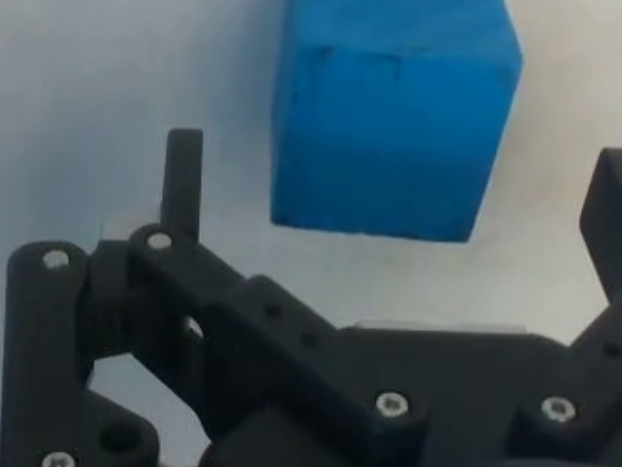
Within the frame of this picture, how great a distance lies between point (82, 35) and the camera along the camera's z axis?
295 mm

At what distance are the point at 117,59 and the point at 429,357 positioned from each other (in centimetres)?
17.4

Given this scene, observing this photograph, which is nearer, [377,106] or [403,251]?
[377,106]

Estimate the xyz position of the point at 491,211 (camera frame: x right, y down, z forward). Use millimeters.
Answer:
(52, -6, 330)

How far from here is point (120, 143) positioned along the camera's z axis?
0.315 metres

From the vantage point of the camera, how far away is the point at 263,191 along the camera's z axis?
1.067 feet

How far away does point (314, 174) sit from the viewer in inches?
10.24

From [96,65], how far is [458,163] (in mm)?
103

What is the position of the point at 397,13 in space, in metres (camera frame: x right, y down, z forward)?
(0.019, -0.049, 0.257)

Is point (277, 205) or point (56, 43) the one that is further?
point (56, 43)

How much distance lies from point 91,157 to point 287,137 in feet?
0.278

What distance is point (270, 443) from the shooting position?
0.140 meters

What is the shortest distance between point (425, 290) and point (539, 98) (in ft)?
0.235

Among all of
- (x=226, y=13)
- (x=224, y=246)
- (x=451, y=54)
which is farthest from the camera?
(x=224, y=246)

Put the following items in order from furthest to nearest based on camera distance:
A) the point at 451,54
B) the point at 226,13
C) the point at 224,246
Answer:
the point at 224,246
the point at 226,13
the point at 451,54

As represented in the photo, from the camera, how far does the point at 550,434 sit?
0.431 ft

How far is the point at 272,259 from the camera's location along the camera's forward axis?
1.116 ft

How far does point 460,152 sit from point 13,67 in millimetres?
123

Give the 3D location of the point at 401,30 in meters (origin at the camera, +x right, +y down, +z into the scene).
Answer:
(0.020, -0.044, 0.251)

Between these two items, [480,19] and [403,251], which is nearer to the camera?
[480,19]

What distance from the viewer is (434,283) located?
347 millimetres

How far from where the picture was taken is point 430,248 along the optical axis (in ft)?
1.111
